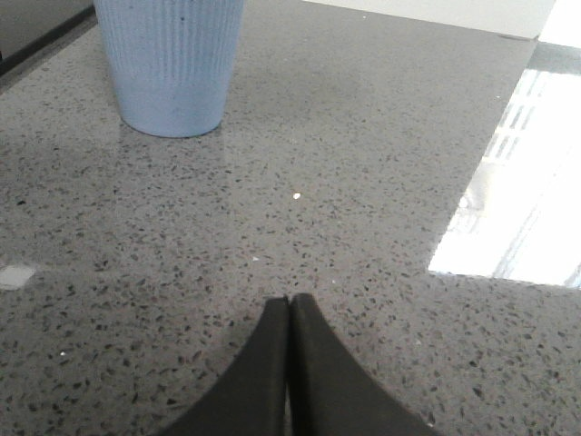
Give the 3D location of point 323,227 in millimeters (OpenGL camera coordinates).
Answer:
(13, -8, -196)

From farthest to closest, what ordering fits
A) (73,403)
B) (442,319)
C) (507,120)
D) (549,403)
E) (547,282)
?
(507,120), (547,282), (442,319), (549,403), (73,403)

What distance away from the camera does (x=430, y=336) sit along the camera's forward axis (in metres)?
0.157

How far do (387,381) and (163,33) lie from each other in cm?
16.5

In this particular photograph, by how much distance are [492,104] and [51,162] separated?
0.309 meters

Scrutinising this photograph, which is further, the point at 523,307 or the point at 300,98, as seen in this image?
the point at 300,98

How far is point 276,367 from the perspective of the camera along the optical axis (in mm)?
77

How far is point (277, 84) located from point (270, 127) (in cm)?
6.7

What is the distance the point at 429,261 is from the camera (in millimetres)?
189

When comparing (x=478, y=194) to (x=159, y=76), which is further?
(x=478, y=194)

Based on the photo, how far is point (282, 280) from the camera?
0.167m

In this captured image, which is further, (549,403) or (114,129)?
(114,129)

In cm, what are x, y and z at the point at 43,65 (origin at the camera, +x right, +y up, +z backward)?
(-15.6, 8.9, -27.8)

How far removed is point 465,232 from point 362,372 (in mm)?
152

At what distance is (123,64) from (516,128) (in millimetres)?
263

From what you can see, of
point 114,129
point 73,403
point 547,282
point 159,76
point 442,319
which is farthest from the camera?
point 114,129

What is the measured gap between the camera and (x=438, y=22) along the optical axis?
1.833 feet

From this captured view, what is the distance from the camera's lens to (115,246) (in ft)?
0.548

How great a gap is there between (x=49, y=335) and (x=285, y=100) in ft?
0.681

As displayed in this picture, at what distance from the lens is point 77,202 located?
183 mm

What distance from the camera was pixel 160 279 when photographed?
0.519 feet

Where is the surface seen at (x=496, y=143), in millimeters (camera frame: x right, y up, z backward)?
(133, 43, -295)

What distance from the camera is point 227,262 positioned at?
17.0 cm
